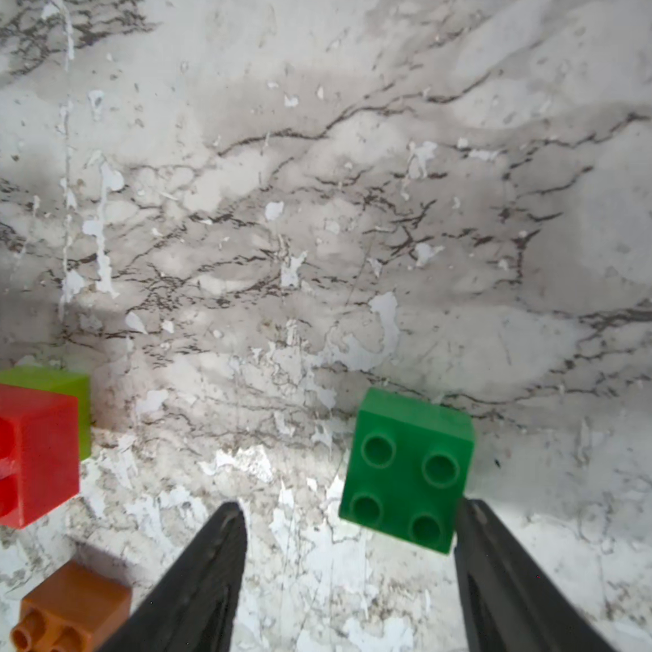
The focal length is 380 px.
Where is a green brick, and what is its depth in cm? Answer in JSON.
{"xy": [413, 449], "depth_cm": 9.5}
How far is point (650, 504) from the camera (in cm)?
10.7
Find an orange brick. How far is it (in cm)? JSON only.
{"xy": [76, 608], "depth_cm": 13.9}
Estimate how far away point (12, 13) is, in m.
0.138
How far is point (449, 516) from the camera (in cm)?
9.4
